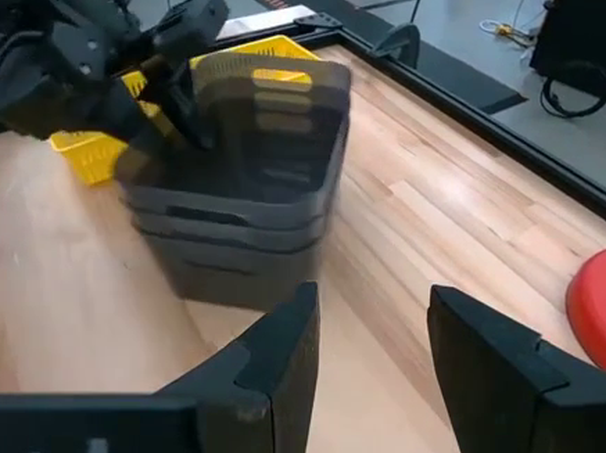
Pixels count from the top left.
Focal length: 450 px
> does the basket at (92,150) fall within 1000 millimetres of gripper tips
Yes.
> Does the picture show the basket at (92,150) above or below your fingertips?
Above.
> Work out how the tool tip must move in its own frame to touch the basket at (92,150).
252 millimetres left / 32 millimetres down / 339 millimetres forward.
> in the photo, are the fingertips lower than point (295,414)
No.
